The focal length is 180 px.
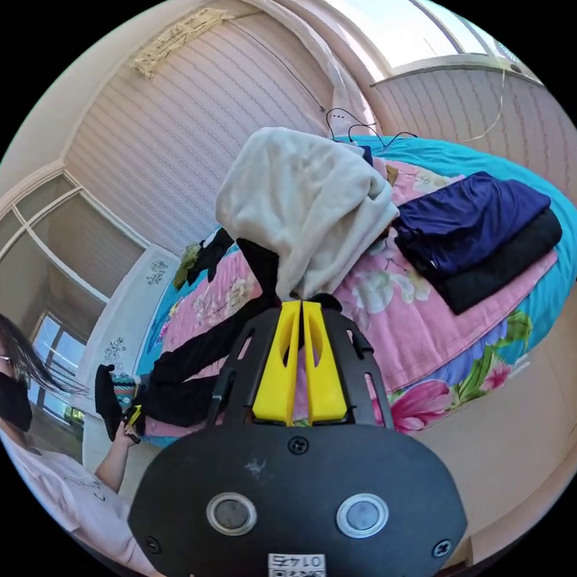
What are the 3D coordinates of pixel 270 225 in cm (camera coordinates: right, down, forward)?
(-2.9, -10.2, 28.6)

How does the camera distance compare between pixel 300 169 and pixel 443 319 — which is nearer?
pixel 443 319

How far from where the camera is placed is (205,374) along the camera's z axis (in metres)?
0.44

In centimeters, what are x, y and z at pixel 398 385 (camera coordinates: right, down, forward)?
(14.2, 12.3, 18.8)

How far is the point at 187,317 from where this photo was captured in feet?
2.45

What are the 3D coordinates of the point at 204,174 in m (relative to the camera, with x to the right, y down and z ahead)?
(-0.717, -0.961, 1.295)

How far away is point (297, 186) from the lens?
0.26 metres

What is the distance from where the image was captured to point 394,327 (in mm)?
224

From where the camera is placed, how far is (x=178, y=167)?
47.05 inches

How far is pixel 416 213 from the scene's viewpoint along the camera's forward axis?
287 mm

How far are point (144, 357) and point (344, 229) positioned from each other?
1407mm

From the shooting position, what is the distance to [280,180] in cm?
26.3

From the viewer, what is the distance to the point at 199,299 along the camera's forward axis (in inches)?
30.29

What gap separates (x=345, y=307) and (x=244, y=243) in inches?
8.35

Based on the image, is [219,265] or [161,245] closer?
[219,265]

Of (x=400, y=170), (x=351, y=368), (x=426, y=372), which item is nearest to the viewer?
(x=351, y=368)

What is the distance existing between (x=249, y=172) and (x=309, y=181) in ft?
0.35

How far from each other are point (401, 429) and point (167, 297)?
1.59 metres

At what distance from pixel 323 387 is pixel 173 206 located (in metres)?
1.89

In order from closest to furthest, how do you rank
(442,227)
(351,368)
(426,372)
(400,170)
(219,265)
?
(351,368) → (426,372) → (442,227) → (400,170) → (219,265)

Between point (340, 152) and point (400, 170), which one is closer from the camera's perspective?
point (340, 152)

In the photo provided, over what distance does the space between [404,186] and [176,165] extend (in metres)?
1.66

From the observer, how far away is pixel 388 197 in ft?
0.67
